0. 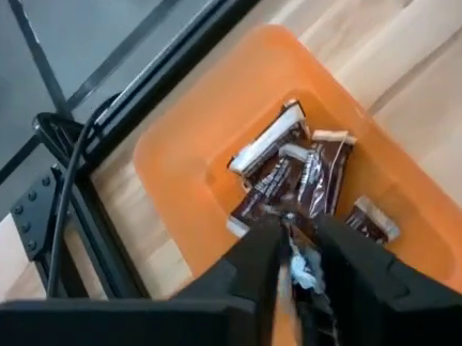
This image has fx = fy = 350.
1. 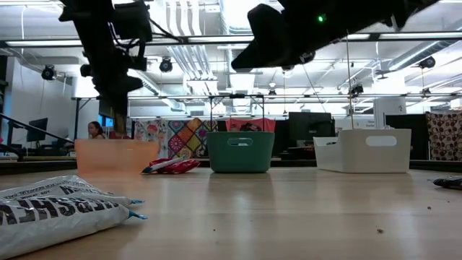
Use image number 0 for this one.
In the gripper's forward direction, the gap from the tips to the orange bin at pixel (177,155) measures 14.1 cm.
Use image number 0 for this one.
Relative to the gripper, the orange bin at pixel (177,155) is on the left.
